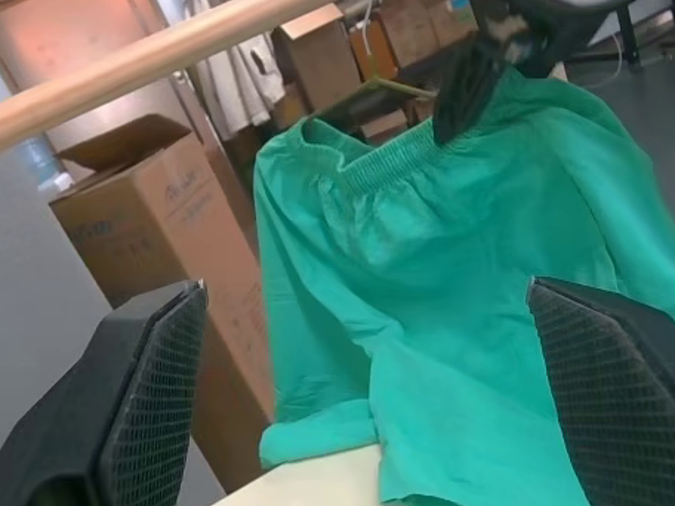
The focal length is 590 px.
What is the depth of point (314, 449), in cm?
45.5
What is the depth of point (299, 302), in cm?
49.2
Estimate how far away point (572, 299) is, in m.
0.090
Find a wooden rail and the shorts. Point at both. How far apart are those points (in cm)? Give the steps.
Wooden rail: pixel (114, 74), depth ≈ 37.0 cm
Shorts: pixel (471, 287), depth ≈ 43.8 cm
Difference in the image plane ≈ 28.1 cm
Depth difference = 43.8 − 37.0 = 6.8 cm
Distance = √(difference in the image plane² + depth difference²) = √(28.1² + 6.8²) = 28.9 cm
